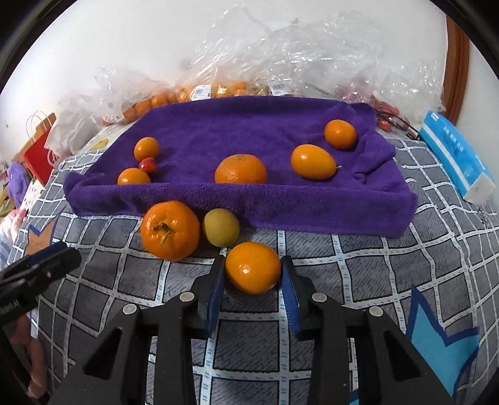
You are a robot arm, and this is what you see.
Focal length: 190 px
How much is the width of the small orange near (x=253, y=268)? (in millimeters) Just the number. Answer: 32
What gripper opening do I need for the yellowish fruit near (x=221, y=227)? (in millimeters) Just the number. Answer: 26
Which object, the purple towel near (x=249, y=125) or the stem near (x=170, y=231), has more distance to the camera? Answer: purple towel
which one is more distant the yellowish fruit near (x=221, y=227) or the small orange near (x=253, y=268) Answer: yellowish fruit
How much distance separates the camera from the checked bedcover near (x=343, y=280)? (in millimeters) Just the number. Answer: 112
